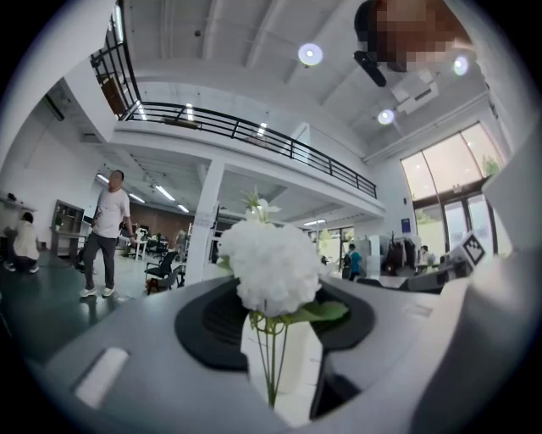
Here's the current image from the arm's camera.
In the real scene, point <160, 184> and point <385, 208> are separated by 7.73 m, point to point.
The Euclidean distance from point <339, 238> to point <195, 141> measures 6.58 m.
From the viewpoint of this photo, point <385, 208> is 3.76 m away.
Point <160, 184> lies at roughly 3.23 m from the camera.
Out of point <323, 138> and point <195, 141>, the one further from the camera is point <323, 138>.
